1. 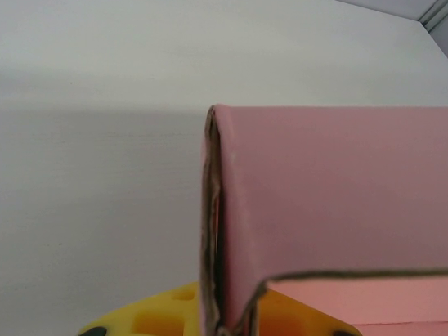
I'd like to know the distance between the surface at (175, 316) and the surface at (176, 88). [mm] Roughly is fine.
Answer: It's about 252 millimeters.
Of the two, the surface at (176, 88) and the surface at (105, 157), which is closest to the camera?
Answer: The surface at (105, 157) sits closer.
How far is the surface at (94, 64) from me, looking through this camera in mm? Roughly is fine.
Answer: I'd say 274 millimeters.
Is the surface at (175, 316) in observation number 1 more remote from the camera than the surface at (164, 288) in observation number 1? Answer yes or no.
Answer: no
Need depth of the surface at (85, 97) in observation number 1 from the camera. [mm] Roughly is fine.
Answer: About 254 millimeters.
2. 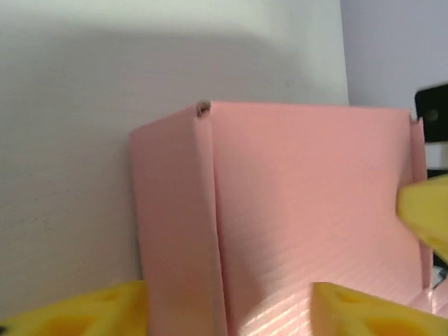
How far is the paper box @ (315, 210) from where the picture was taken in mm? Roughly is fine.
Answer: Depth: 110 millimeters.
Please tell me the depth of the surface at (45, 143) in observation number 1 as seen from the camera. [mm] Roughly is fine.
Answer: 222 millimeters.
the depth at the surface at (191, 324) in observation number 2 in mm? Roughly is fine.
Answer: Depth: 90 millimeters.
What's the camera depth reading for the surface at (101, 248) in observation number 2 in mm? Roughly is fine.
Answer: I'd say 98 millimeters.
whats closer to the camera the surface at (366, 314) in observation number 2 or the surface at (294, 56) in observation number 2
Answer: The surface at (366, 314) in observation number 2 is closer to the camera.
